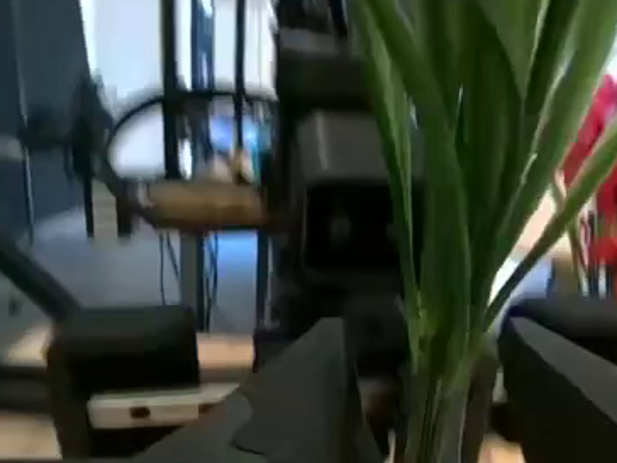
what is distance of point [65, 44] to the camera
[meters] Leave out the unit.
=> 3.731
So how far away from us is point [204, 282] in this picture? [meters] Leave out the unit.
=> 1.672
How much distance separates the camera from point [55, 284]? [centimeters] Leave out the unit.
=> 53.1
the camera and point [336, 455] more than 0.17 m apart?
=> No
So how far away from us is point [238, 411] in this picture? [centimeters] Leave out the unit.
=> 6.8
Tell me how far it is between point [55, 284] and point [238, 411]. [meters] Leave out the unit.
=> 0.512
